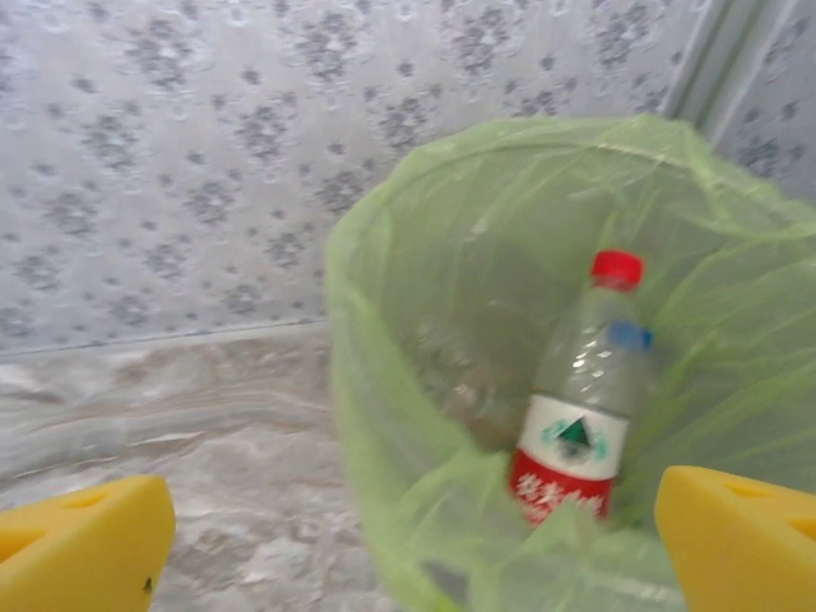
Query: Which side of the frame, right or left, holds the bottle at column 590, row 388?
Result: right
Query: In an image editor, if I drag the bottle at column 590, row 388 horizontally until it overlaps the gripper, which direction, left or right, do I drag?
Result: left
